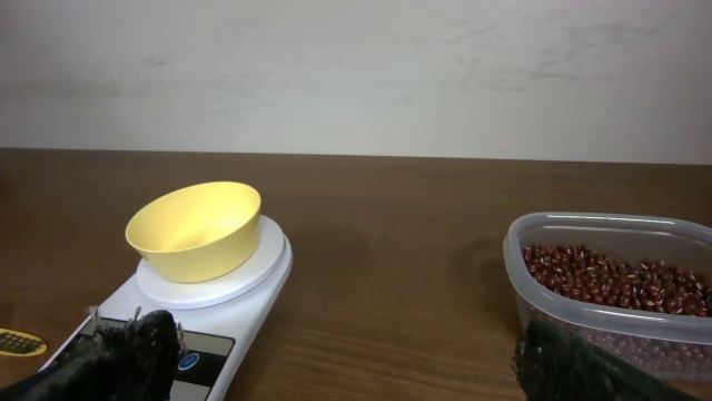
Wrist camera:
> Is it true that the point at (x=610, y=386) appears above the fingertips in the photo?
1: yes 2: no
2
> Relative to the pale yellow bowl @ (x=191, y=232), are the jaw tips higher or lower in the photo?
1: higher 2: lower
2
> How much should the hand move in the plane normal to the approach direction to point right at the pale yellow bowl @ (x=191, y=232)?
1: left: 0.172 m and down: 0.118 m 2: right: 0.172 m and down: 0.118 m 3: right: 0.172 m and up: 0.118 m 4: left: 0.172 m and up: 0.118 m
1
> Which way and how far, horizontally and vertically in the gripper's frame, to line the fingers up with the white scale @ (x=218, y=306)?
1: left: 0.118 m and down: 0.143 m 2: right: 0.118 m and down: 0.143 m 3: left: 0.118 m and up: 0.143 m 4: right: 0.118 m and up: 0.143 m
1
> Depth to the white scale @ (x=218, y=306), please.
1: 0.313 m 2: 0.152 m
1
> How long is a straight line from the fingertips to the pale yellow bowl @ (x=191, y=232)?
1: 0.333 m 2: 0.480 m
1
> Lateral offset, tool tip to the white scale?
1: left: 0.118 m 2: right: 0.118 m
1
